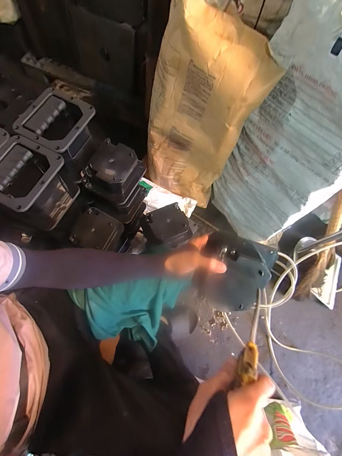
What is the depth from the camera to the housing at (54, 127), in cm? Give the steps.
Opposite edges: (21, 113), (85, 142)
True size across the view ≈ 16.7 cm
Apparent size = √((85 - 21)² + (142 - 113)²) = 70 px
Focal length ≈ 190 px
Distance from the camera = focal length · true size / apparent size = 190 · 16.7 / 70 = 45.3 cm
